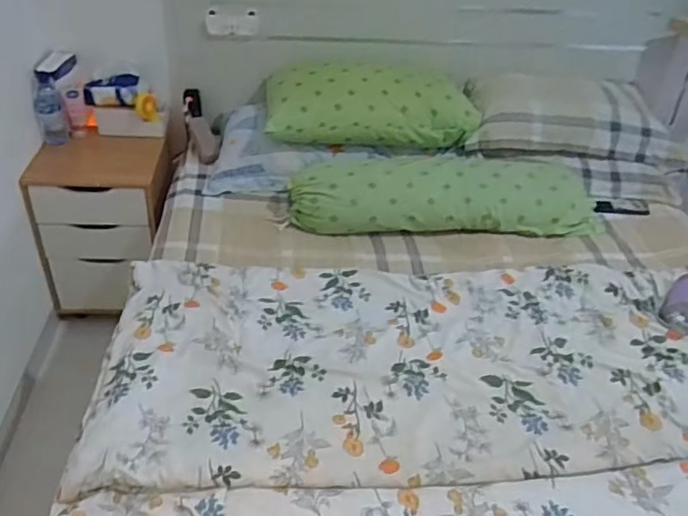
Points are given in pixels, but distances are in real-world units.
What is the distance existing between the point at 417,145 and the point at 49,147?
1156 millimetres

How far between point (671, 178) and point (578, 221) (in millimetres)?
507

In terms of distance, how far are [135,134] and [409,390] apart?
1.28 metres

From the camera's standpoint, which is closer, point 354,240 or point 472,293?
point 472,293

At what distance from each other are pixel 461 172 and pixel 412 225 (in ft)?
0.73

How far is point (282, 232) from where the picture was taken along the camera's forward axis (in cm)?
163.1

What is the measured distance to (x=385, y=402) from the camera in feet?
3.87

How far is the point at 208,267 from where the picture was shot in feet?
4.80

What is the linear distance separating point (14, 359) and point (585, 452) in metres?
1.54

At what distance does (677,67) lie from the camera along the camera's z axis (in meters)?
2.08

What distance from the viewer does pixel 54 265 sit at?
1.87 meters

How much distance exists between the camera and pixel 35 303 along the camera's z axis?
181.4 centimetres

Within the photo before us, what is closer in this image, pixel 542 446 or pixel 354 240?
pixel 542 446

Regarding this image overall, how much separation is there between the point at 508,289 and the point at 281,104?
833 mm

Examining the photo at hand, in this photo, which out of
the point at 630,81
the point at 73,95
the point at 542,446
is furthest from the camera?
the point at 630,81

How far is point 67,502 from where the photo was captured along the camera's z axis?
3.214 ft

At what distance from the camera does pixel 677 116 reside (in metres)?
2.19

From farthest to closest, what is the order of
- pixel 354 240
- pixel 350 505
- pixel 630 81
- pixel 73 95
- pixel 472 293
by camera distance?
pixel 630 81, pixel 73 95, pixel 354 240, pixel 472 293, pixel 350 505

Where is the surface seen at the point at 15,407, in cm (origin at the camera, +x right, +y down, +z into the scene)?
(-96.2, 43.8, 170.3)

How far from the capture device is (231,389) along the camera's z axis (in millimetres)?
1180

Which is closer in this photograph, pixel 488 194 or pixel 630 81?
pixel 488 194

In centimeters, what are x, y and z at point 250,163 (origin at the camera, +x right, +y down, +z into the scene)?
(-28.4, -28.7, 180.3)

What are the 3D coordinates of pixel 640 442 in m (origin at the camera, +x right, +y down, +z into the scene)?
(0.553, 0.346, 1.169)
